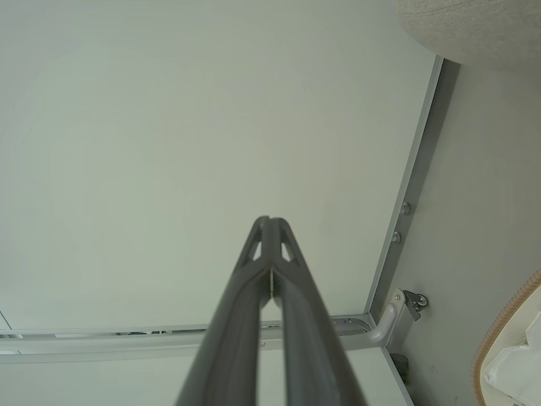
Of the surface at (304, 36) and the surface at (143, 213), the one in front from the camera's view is the surface at (304, 36).
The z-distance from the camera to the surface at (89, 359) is 0.753 m.
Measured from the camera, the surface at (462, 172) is 0.613 m away.
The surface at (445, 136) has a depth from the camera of 0.662 m.
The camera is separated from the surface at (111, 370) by 0.731 m.
